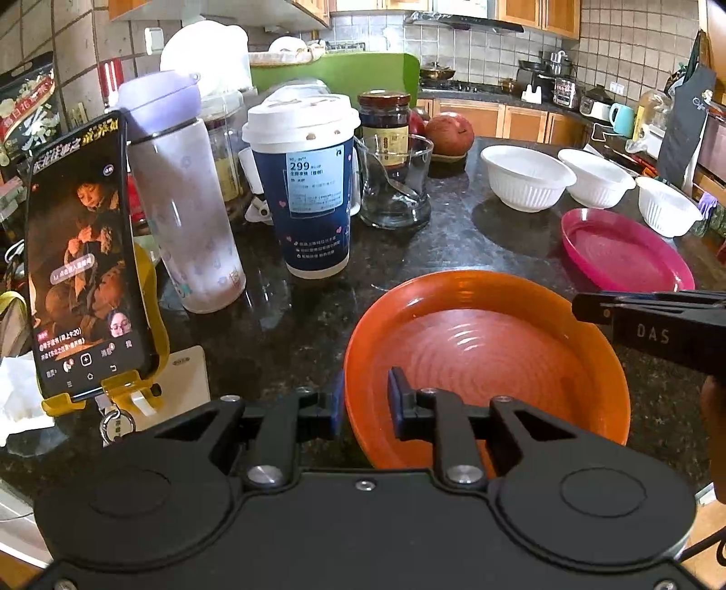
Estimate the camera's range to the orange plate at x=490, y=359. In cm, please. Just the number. 19
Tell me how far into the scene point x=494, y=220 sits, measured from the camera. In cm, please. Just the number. 35
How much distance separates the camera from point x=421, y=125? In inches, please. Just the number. 18
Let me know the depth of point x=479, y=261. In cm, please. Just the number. 29
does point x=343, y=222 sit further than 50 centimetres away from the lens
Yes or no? no
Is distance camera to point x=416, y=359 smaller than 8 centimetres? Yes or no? no
